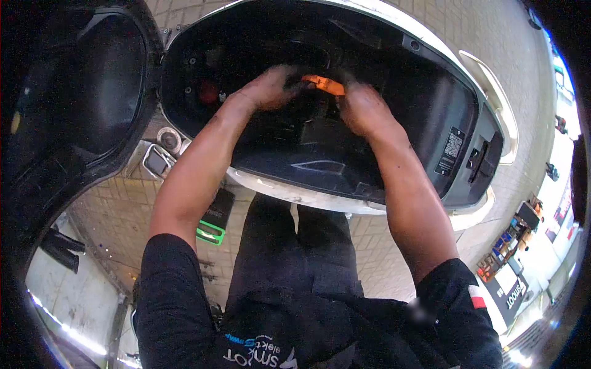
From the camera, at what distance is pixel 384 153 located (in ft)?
0.766

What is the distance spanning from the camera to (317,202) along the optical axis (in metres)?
0.335

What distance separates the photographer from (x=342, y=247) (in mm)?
545

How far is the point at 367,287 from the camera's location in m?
2.213

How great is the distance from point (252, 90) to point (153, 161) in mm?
1067

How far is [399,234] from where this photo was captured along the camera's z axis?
9.35 inches

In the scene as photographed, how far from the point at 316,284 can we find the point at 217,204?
2.257 feet

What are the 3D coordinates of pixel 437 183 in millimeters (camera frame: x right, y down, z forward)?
(237, 2, 255)

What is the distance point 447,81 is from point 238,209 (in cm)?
142.2

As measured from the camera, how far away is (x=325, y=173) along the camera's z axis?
0.323 meters

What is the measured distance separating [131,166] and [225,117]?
1188 millimetres

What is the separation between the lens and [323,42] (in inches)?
11.91

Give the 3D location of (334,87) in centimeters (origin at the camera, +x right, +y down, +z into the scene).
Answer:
(6.8, -17.3, 31.1)

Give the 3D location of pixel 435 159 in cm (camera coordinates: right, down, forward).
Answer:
(22.1, -3.7, 24.2)

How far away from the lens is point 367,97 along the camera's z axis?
0.241 m

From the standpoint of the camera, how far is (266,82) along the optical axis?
0.904 feet

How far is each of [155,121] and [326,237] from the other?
1.067m
